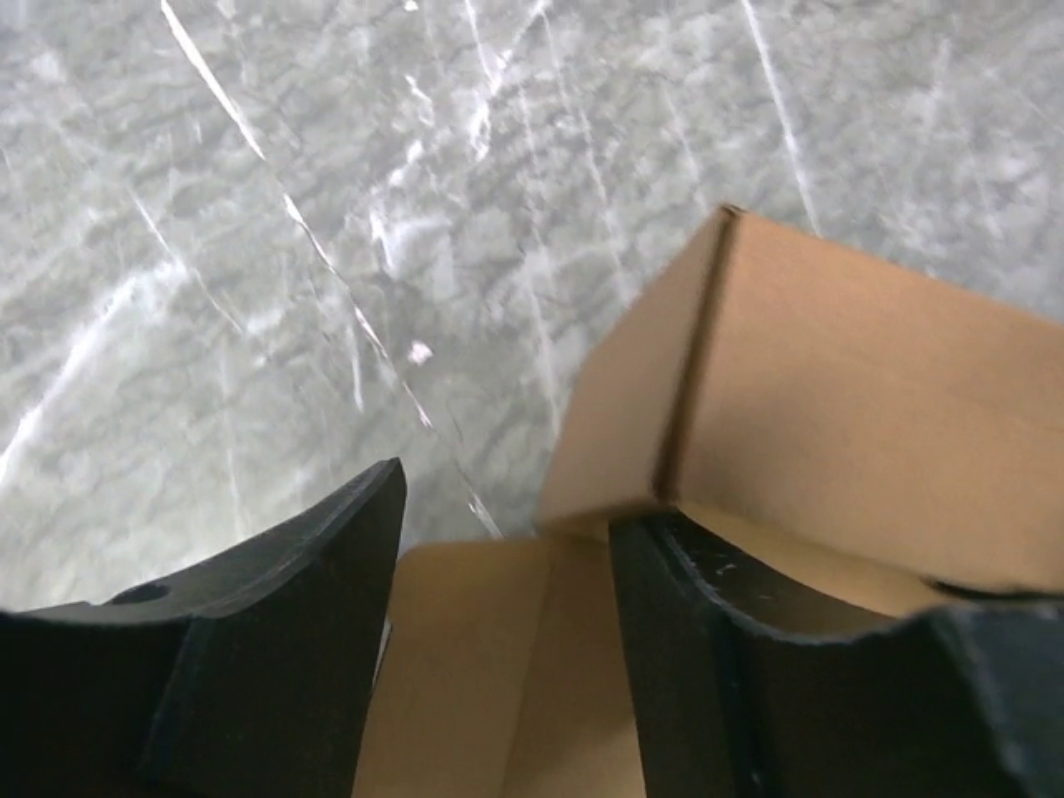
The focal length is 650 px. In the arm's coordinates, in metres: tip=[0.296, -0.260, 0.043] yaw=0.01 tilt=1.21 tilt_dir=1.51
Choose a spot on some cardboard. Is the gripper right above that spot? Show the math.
Cardboard: pixel (815, 391)
Where the gripper would land: (487, 501)
Gap right in the picture ≈ 0.040 m
Gap up in the picture ≈ 0.004 m
Picture right, in the arm's axes = (cos(yaw), sin(yaw)) = (cos(0.01), sin(0.01)) = (1.000, 0.010)
Picture up, in the arm's axes = (-sin(yaw), cos(yaw)) = (-0.010, 1.000)
Move = gap right × picture right + gap up × picture up = 0.040 × (1.000, 0.010) + 0.004 × (-0.010, 1.000) = (0.040, 0.004) m
Target = tip + move = (0.296, -0.260) + (0.040, 0.004) = (0.336, -0.256) m
Distance to move = √(0.040² + 0.004²) = 0.040 m
Lined up (within 0.02 m)? 0.040 ≥ 0.02, so no
